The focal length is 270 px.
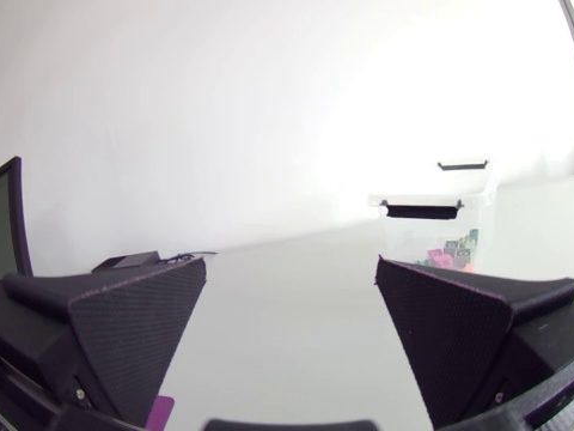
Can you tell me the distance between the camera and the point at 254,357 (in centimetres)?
36.5

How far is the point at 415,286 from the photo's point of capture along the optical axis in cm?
7.6

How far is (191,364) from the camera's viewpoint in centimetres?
36.4

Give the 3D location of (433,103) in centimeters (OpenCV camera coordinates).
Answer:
(45.0, -33.5, 69.1)

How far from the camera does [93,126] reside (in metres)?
0.74

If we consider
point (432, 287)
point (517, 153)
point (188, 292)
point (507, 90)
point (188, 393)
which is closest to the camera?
point (432, 287)

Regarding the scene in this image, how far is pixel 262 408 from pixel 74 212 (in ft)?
3.32

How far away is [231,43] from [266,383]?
80.9 centimetres

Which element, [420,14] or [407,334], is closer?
[407,334]

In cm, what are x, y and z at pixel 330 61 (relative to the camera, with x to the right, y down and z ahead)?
(12.3, -43.2, 67.0)

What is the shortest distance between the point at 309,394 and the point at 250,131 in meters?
0.66

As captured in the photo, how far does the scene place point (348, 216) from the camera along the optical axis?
0.80 metres

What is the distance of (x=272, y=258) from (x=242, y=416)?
0.47m

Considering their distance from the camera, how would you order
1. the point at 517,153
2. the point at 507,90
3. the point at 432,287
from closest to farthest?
the point at 432,287
the point at 507,90
the point at 517,153

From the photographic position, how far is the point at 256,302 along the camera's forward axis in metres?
0.52

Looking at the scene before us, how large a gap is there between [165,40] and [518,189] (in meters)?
1.24

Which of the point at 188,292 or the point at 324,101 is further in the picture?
the point at 324,101

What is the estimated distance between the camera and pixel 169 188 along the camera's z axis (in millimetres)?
793

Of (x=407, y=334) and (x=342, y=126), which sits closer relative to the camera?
(x=407, y=334)

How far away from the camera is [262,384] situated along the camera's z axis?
0.31 metres

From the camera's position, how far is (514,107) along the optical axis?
66.7 cm

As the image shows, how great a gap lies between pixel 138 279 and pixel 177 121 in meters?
0.79

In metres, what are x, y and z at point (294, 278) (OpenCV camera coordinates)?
(0.017, 0.137, 0.578)
